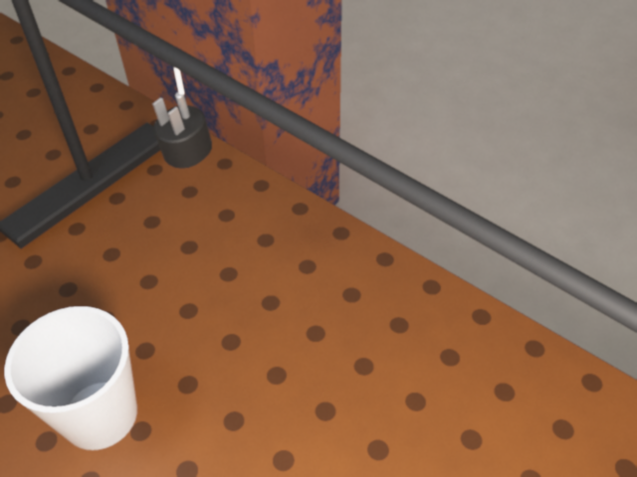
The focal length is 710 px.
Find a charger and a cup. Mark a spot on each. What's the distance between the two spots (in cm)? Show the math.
Charger: pixel (181, 133), depth ≈ 40.7 cm
Cup: pixel (73, 374), depth ≈ 46.8 cm
Gap in the image plane ≈ 17.2 cm
Depth gap = 46.8 - 40.7 = 6.1 cm
Straight-line distance = √(gap in the image plane² + depth gap²) = √(17.2² + 6.1²) = 18.2 cm
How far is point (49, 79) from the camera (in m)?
0.52
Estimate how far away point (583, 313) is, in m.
1.62
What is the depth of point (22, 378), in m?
0.42
